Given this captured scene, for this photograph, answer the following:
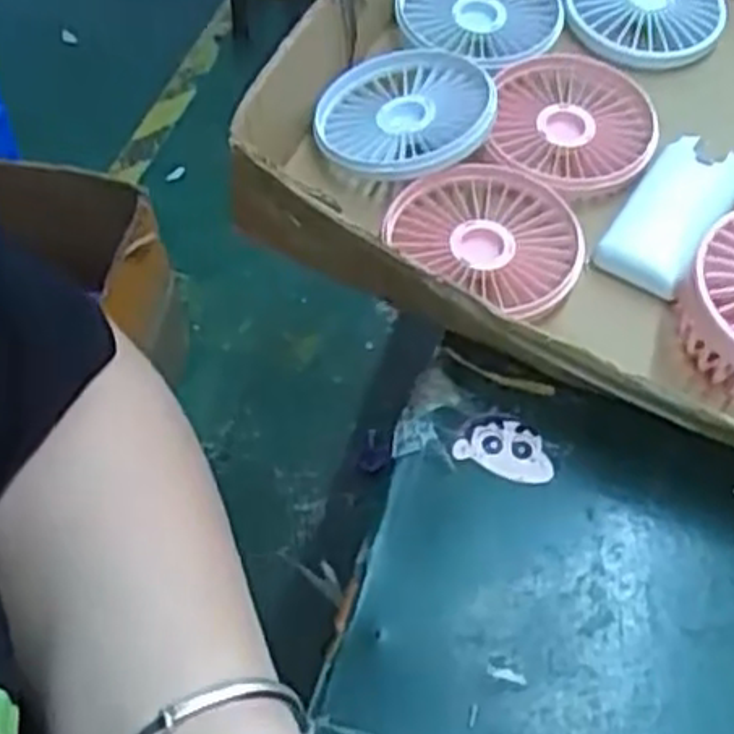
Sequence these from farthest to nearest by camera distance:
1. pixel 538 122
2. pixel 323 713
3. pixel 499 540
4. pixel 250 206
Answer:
pixel 538 122 > pixel 250 206 > pixel 499 540 > pixel 323 713

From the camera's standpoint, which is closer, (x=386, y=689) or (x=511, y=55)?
(x=386, y=689)

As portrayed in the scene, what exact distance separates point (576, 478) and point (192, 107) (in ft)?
3.827

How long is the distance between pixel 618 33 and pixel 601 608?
12.01 inches

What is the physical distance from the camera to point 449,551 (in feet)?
1.231

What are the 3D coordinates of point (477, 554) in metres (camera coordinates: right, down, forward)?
(0.042, 0.070, 0.374)

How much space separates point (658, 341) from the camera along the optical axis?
0.426 meters

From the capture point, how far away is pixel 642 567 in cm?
37.1

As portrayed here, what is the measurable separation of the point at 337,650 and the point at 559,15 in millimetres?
340

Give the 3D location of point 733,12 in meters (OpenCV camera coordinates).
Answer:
(0.199, -0.193, 0.521)

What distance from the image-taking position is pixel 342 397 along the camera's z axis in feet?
4.093

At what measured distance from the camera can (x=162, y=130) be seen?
1440mm

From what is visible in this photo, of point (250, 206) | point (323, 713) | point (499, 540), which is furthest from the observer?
point (250, 206)

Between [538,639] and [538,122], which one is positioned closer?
[538,639]

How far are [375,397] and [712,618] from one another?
2.905ft

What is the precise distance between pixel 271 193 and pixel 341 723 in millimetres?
205

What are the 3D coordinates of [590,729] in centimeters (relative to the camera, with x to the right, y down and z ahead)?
(7.7, 12.4, 34.0)

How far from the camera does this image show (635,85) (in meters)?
0.490

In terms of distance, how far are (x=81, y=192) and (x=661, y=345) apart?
0.714 m

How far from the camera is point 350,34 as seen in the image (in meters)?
0.489

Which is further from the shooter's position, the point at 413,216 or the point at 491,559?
the point at 413,216

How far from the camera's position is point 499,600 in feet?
1.191

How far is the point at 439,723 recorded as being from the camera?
0.341 metres
